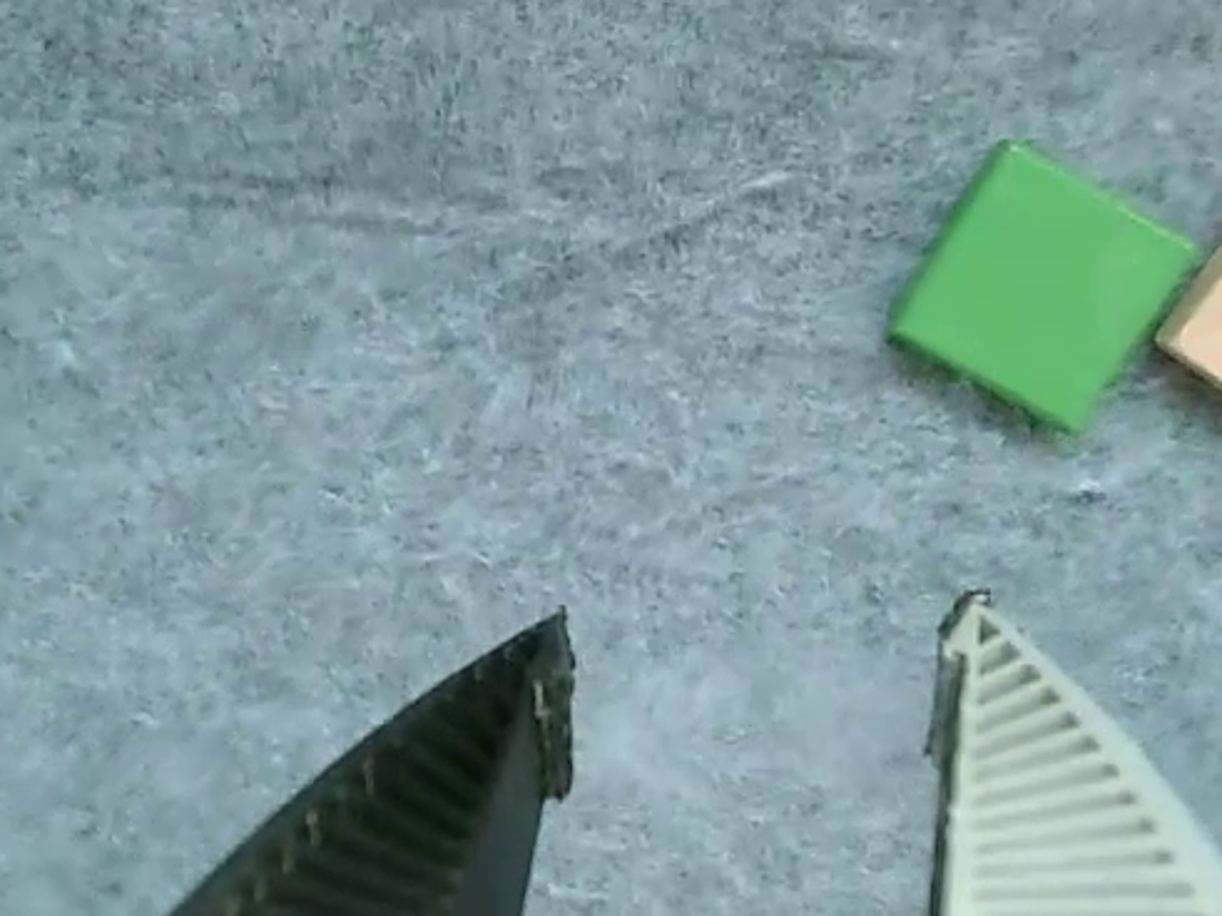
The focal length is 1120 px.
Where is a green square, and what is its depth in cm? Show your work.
Position in the image: (1044, 289)
Endpoints: (981, 384), (1105, 189)
Span in pixels = sqrt((1105 - 981)^2 + (384 - 189)^2) = 231 px
True span: about 3.5 cm
Depth = focal length * true span / span in pixels = 1120 * 3.5 / 231 = 17.0 cm
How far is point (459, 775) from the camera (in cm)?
10.5
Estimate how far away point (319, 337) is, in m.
0.199
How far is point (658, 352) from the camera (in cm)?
19.4
